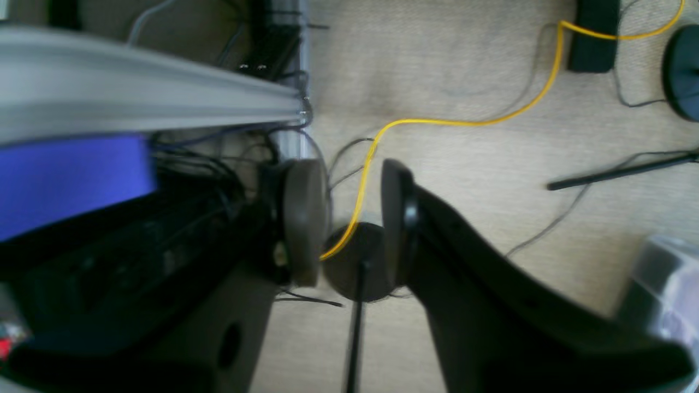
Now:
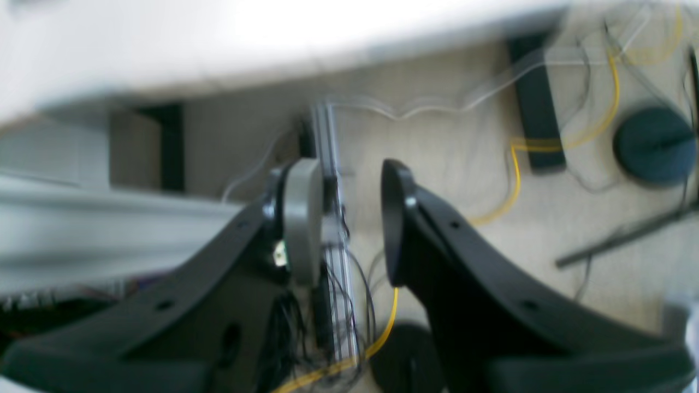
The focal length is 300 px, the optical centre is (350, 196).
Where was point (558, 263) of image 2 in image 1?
[550, 185]
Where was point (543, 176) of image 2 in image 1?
[579, 73]
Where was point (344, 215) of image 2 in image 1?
[307, 88]
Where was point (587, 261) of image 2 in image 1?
[584, 187]
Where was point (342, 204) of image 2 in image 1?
[305, 71]
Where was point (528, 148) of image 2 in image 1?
[577, 29]
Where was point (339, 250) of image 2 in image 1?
[297, 134]
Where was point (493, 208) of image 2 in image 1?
[501, 108]
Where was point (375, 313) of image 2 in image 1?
[333, 211]
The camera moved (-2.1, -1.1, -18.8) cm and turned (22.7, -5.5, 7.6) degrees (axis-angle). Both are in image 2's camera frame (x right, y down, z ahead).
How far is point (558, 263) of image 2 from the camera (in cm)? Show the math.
Match in image 1: (550, 185)
Lens distortion: small
Without the rotation = (550, 185) rotated by (-22.7, 5.5, -7.6) degrees = (611, 279)
Parallax in x = 611 - 558 = 53 px
Pixels from centre = 611 - 350 = 261 px
Depth = (focal length × move right - pixels from centre × move ahead) / parallax = (300 × (-2.1) - 261 × (-18.8)) / 53 = (-630 - (-4906.8)) / 53 = 4276.8 / 53 = 80.7 cm
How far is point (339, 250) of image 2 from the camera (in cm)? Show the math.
Match in image 1: (297, 134)
Lens distortion: small
Without the rotation = (297, 134) rotated by (-22.7, 5.5, -7.6) degrees = (327, 260)
Parallax in x = 327 - 339 = -12 px
Pixels from centre = 327 - 350 = -23 px
Depth = (focal length × move right - pixels from centre × move ahead) / parallax = (300 × (-2.1) - (-23) × (-18.8)) / (-12) = (-630 - 432.4) / (-12) = -1062.4 / (-12) = 88.5 cm
